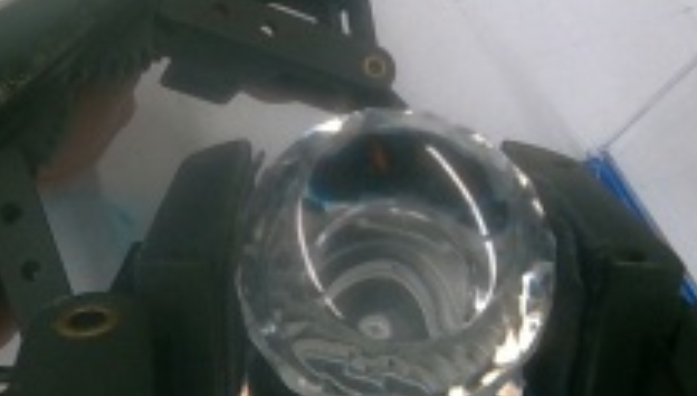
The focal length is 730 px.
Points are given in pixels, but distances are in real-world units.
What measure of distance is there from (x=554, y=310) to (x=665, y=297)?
1.4 centimetres

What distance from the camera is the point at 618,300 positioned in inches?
3.10

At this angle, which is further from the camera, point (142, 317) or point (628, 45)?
point (628, 45)

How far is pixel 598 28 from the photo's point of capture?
0.891ft

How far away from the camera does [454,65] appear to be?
0.26 m

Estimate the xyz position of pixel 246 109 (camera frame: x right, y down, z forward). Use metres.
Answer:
(-0.035, -0.030, 0.244)

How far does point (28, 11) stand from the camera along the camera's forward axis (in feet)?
0.39

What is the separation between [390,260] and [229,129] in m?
0.16

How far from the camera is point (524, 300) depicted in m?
0.09

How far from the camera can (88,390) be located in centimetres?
6.3

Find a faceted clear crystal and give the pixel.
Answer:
[397,219]

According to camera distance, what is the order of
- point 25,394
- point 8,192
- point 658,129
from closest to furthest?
point 25,394 → point 8,192 → point 658,129

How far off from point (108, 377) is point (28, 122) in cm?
7.8

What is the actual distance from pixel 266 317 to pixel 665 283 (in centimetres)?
4.3

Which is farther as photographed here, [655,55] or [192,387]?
[655,55]

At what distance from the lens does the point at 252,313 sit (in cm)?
8.4

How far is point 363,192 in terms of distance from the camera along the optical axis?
3.67 inches

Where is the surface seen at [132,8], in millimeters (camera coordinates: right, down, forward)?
(-40, -35, 133)
